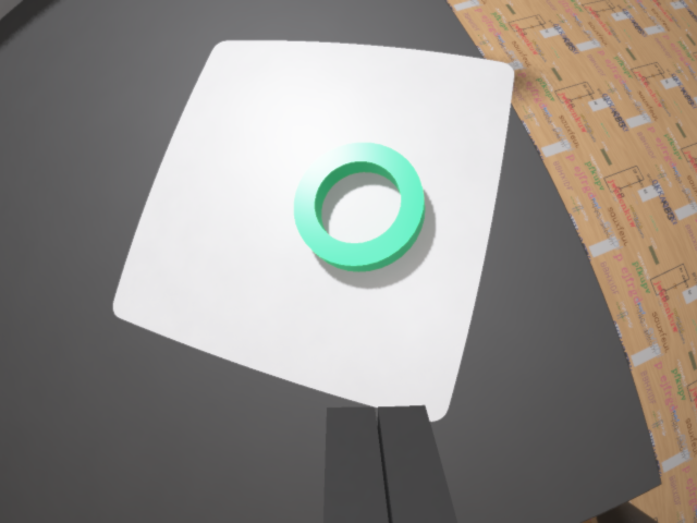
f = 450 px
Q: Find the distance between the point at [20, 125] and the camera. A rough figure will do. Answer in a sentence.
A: In camera coordinates, the point at [20, 125] has a depth of 57 cm.
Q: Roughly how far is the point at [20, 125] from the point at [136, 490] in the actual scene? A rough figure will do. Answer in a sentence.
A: The direct distance between the point at [20, 125] and the point at [136, 490] works out to 59 cm.
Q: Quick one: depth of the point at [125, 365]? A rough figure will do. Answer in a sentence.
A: The depth of the point at [125, 365] is 42 cm.
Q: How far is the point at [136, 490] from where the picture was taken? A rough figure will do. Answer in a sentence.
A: The range from the camera to the point at [136, 490] is 38 cm.
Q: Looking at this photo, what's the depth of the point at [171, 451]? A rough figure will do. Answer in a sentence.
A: Along the camera's viewing axis, the point at [171, 451] is 39 cm out.
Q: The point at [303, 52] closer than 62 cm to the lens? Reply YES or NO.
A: YES
